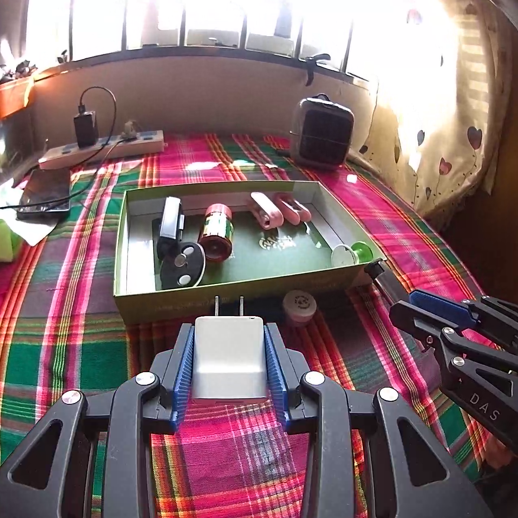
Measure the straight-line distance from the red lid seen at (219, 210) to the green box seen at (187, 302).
approx. 0.105 metres
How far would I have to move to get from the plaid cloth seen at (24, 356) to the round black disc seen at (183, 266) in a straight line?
approx. 0.157 metres
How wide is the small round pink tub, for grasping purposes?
approx. 0.027 metres
